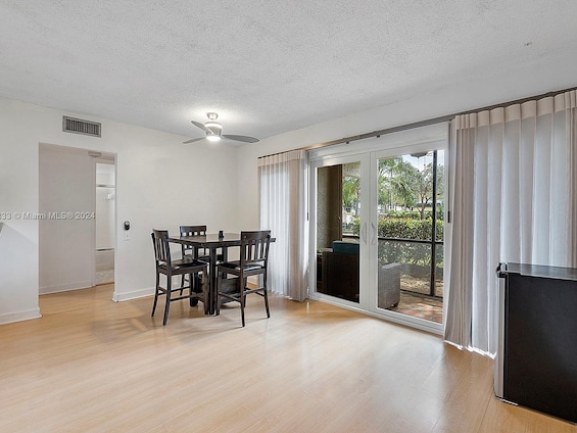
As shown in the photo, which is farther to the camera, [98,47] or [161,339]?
[161,339]

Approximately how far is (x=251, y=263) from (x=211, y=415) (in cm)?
179

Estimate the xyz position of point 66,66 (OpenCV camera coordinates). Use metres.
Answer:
(-1.88, -1.27, 2.59)

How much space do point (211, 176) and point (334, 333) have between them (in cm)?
336

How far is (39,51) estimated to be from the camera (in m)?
2.35

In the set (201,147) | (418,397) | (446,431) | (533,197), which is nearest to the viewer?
(446,431)

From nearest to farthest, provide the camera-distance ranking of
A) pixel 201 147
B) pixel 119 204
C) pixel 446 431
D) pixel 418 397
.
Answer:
pixel 446 431 → pixel 418 397 → pixel 119 204 → pixel 201 147

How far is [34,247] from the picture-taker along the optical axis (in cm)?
355

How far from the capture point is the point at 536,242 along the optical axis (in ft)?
7.83

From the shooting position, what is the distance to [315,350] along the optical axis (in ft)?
8.83

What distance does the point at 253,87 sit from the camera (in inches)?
117

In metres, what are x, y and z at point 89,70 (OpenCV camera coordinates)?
(-1.73, -1.26, 2.65)

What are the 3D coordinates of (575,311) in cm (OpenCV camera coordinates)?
(173, 58, 182)

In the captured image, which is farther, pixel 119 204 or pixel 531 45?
pixel 119 204

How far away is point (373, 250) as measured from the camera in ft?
11.9

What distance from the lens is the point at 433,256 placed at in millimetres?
3161

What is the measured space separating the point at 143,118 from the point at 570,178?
14.6 feet

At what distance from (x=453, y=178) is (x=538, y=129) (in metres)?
0.70

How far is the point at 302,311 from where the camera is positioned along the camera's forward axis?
3772mm

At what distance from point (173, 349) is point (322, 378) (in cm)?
135

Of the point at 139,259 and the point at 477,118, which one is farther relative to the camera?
the point at 139,259

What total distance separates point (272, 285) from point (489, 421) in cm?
332

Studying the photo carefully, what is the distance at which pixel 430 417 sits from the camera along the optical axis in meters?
1.83
